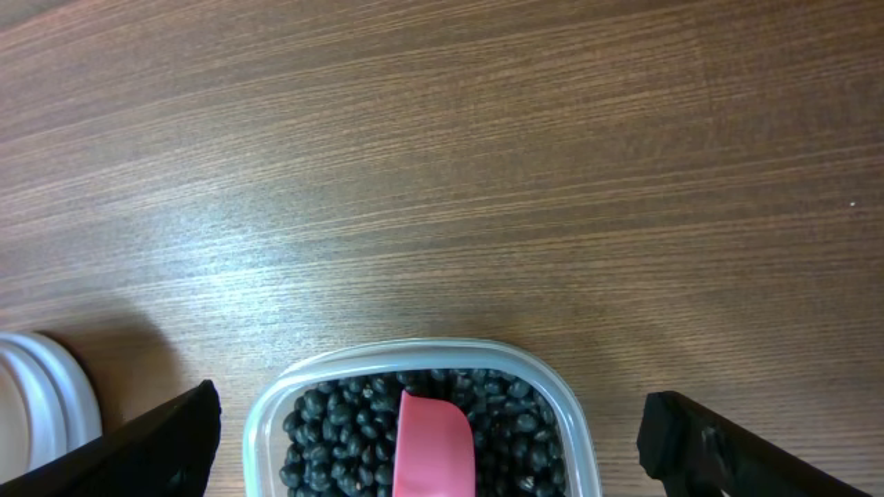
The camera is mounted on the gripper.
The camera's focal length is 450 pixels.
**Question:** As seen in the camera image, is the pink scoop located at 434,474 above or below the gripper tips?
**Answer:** below

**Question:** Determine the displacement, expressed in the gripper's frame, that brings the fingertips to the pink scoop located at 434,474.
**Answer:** 0.2 centimetres to the left, 9.2 centimetres down, 5.8 centimetres forward

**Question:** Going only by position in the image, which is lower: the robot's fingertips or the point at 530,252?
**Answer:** the robot's fingertips

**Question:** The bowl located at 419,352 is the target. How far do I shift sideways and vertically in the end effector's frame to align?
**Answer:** 0.8 centimetres to the left, 5.2 centimetres down

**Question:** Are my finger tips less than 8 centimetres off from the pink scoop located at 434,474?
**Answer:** no

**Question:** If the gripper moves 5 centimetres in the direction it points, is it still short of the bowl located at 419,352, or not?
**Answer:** yes

